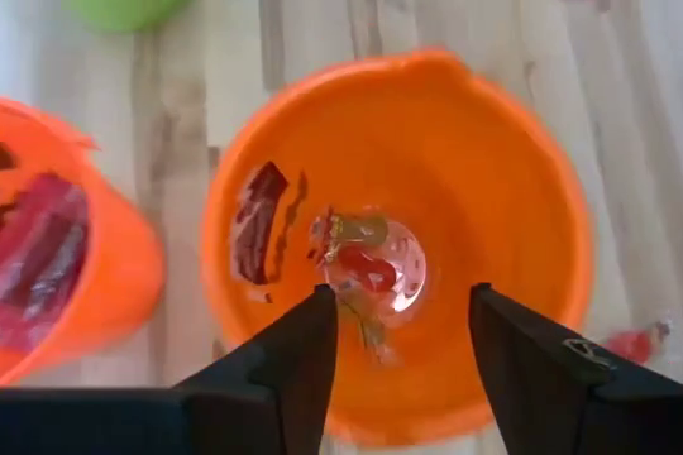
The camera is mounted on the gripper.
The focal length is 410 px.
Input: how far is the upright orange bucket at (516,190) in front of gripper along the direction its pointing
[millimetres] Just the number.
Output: 109
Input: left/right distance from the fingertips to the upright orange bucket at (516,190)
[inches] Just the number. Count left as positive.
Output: -2.6
